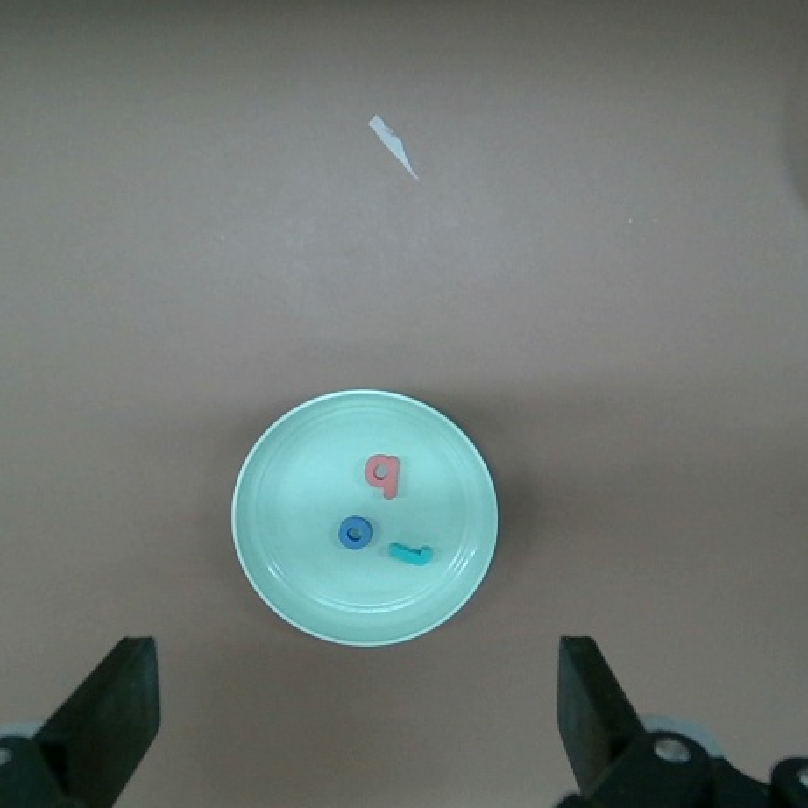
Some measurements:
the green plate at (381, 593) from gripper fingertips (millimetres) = 379
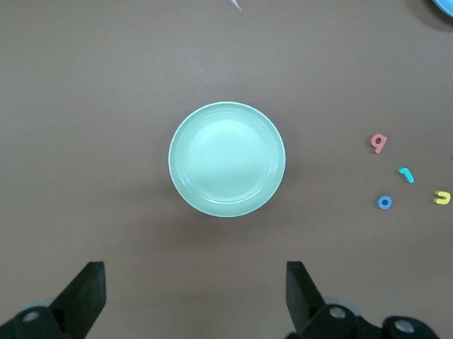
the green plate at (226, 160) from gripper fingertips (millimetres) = 381
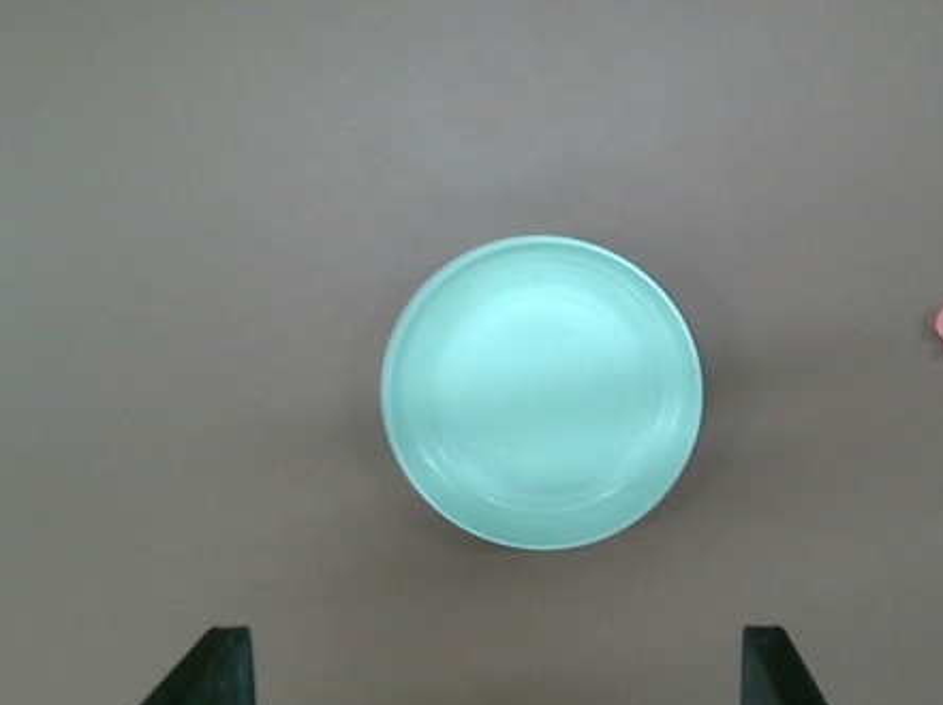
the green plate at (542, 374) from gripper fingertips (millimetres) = 371
